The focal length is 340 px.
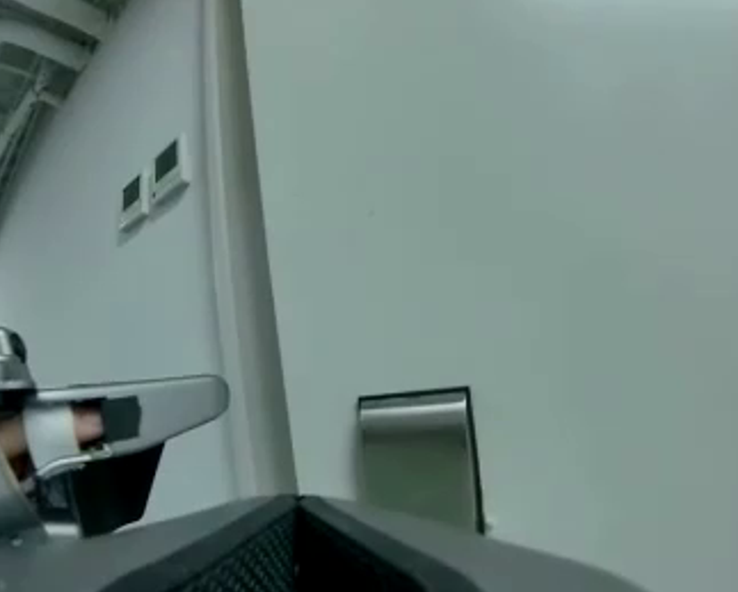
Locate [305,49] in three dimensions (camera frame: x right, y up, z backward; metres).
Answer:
(-0.046, 0.213, -0.263)

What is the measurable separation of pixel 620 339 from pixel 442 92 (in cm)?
18.1

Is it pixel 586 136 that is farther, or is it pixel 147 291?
pixel 147 291

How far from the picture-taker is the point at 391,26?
23.6cm

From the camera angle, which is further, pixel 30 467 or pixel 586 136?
pixel 586 136

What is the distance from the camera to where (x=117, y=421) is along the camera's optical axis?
4.37 inches

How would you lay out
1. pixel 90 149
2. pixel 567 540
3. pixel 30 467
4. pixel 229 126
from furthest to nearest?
pixel 90 149, pixel 229 126, pixel 567 540, pixel 30 467

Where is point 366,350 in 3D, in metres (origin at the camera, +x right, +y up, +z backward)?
(-0.001, -0.034, -0.213)

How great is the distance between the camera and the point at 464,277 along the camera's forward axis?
0.199m

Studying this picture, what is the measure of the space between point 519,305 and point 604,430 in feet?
0.264

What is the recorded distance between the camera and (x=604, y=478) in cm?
15.7

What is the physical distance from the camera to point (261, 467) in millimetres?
288

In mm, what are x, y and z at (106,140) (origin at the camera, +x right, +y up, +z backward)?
(-514, 335, -548)

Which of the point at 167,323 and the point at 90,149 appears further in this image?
the point at 90,149

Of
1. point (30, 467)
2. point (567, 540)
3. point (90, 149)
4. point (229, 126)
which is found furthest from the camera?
point (90, 149)

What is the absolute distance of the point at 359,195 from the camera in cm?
22.9

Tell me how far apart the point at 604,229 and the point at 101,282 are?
26.36 inches

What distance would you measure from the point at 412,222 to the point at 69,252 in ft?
2.506

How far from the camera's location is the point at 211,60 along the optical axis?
376mm

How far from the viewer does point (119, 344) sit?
44.5cm

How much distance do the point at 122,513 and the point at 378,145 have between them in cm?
27.0

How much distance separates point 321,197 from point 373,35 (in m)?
0.139

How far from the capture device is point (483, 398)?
18.6cm
